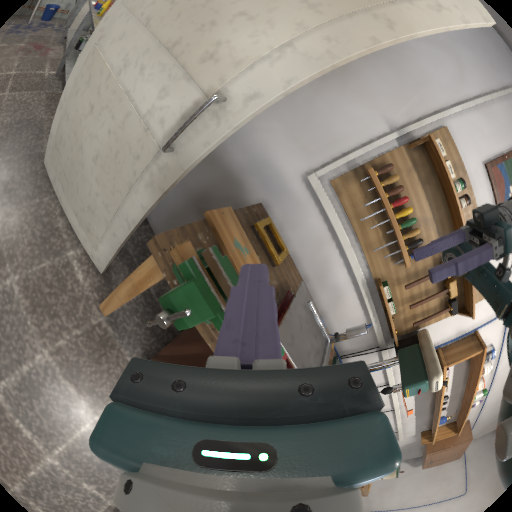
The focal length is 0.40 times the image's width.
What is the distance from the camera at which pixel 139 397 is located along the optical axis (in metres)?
0.043

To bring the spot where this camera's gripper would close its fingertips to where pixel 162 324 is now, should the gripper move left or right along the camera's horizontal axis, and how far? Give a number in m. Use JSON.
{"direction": "left", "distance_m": 0.164}

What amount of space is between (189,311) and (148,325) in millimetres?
152

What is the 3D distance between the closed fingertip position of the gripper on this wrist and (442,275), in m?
0.221

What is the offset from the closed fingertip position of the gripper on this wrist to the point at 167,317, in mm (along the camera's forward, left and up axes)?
(156, 152, -92)

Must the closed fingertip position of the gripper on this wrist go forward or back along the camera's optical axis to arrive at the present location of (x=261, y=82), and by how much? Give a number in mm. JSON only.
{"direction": "forward", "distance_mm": 175}

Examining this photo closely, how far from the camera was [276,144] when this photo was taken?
87.3 cm

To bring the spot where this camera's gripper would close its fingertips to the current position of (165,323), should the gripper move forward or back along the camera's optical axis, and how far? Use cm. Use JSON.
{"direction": "forward", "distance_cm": 15.3}

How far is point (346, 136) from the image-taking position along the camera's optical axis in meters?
0.736

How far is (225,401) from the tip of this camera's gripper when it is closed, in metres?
0.125

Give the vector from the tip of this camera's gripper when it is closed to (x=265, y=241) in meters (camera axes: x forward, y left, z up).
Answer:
(0.639, -0.038, 0.071)

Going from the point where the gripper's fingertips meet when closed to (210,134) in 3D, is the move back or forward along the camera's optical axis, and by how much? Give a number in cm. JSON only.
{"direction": "forward", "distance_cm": 27.0}

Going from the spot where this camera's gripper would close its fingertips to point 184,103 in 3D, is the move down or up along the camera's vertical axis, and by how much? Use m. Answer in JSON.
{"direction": "up", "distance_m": 0.408}

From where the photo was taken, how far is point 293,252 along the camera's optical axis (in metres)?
1.026

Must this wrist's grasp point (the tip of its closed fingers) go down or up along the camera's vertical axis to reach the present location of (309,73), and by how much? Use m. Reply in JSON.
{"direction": "up", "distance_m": 0.397}

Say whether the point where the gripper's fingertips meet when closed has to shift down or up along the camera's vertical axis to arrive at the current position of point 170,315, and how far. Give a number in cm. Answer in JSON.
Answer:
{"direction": "down", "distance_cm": 8.7}

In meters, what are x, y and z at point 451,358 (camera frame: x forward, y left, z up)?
(0.691, -1.114, -0.584)

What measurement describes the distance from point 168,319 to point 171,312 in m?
0.019

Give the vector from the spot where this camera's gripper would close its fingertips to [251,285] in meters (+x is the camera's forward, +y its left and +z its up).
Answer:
(-0.037, 0.002, -0.005)
